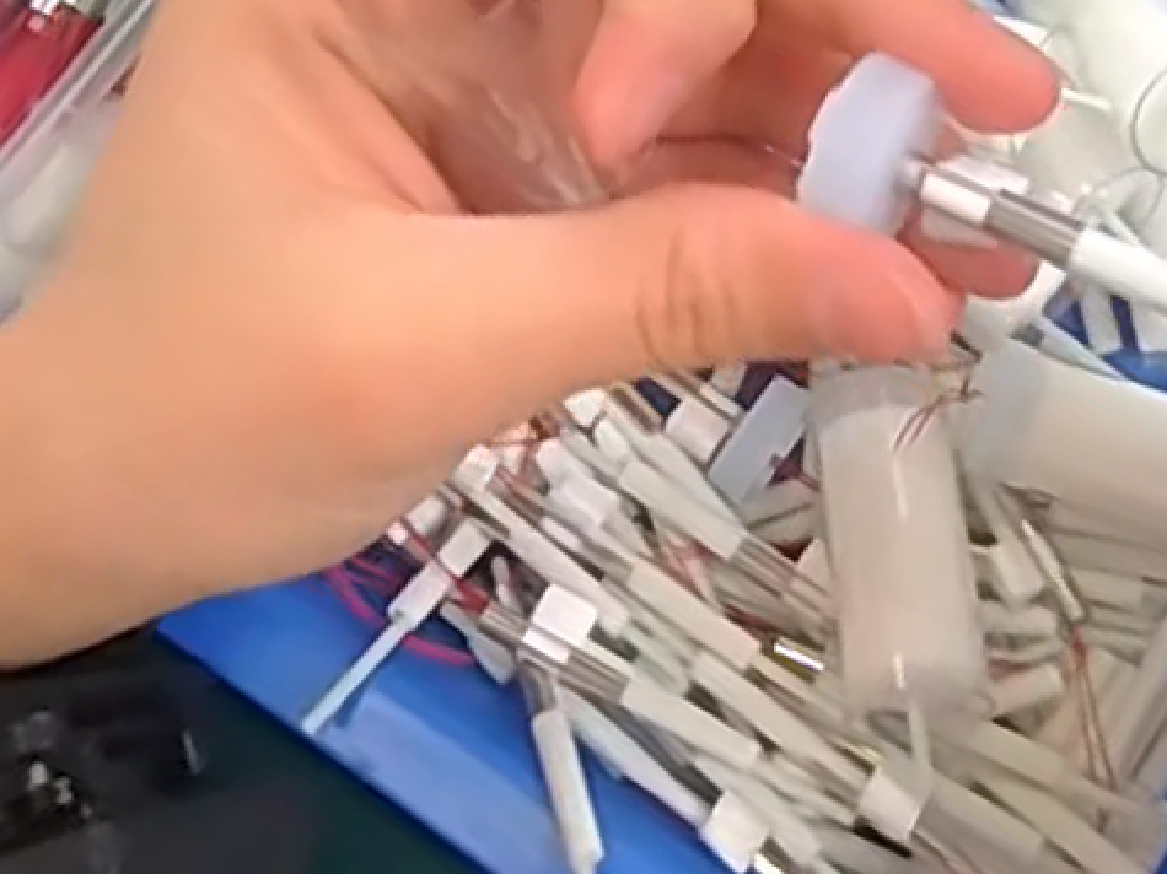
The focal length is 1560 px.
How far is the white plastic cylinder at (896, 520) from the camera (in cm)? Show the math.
Edge pixels: (880, 367), (924, 714)
Actual size: about 5.2 cm
Apparent size = sqrt((924 - 880)^2 + (714 - 367)^2) = 350 px
Depth = focal length * actual size / apparent size = 1560 * 5.2 / 350 = 23.2 cm
